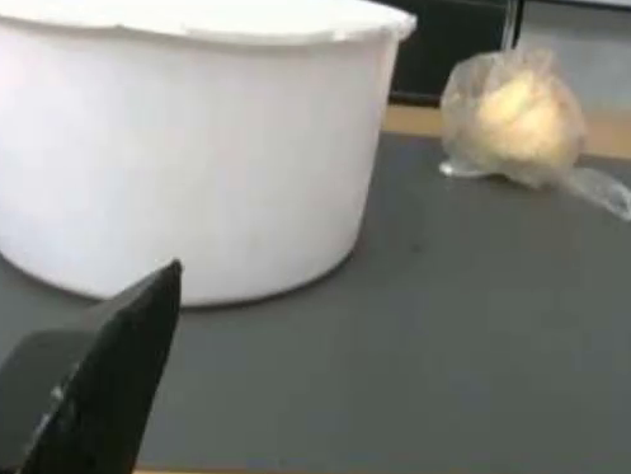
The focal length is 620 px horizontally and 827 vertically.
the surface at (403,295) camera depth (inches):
11.5
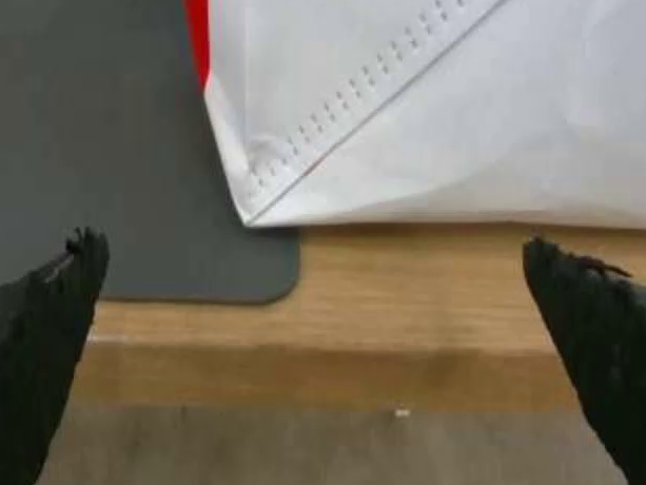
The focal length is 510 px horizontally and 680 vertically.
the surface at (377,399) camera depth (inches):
6.7
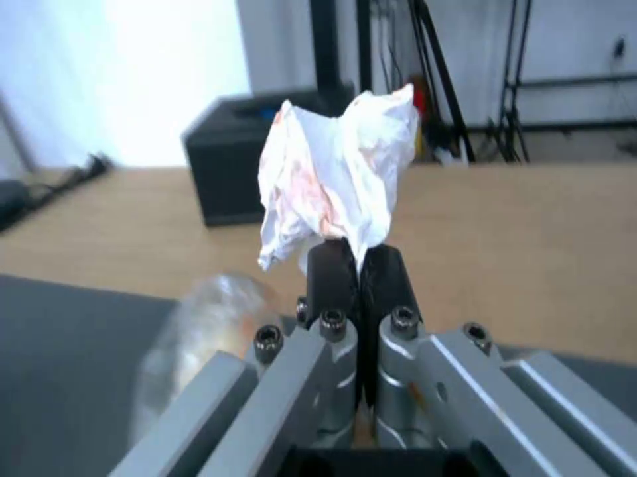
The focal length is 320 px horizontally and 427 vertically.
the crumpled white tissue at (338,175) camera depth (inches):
5.1
